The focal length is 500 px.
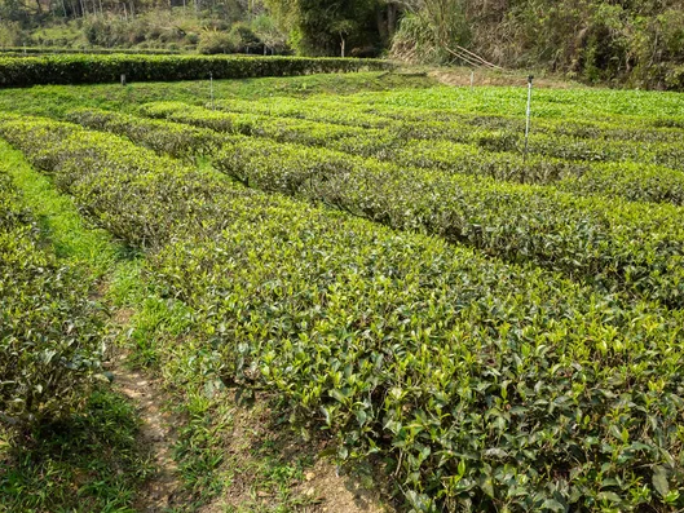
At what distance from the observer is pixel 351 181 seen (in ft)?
21.9

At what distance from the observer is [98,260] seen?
616cm

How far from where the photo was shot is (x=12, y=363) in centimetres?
282

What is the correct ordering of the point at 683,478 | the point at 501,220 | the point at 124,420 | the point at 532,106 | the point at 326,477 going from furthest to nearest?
the point at 532,106 > the point at 501,220 > the point at 124,420 > the point at 326,477 > the point at 683,478

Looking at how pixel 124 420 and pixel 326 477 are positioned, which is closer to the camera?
pixel 326 477

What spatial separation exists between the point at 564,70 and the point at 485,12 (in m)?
8.38

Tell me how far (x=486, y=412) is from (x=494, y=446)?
5.8 inches

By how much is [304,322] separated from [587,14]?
3121cm

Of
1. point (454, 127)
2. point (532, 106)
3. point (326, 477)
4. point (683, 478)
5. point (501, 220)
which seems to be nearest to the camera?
point (683, 478)

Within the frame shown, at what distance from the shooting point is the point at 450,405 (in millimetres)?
2407

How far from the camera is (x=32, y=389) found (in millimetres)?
2781

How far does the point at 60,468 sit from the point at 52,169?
745 centimetres

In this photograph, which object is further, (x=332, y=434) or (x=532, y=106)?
(x=532, y=106)

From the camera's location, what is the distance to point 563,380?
2.44m

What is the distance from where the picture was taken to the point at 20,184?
9.12 m

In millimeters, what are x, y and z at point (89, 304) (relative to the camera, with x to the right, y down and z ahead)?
(-1714, 325, 3367)

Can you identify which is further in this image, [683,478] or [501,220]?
[501,220]

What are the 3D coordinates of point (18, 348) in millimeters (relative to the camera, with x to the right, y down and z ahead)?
(-1848, 525, 2832)

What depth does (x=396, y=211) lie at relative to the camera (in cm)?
580

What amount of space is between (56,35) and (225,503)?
76.5 metres

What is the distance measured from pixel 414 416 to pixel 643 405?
108 centimetres

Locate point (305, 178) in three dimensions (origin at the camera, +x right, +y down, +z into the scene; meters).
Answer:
(-0.54, -1.15, 7.37)

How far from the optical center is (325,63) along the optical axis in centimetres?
3272
